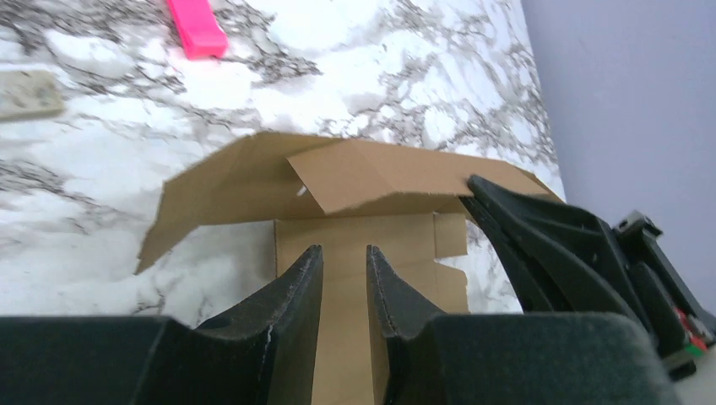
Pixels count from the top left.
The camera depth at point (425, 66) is 17.1 inches.
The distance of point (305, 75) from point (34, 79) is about 7.0 inches.
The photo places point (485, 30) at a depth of 22.4 inches.
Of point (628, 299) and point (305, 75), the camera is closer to point (628, 299).
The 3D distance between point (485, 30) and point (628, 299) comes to 20.4 inches.
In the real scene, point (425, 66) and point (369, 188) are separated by 12.3 inches, point to point.
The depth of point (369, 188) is 6.9 inches.
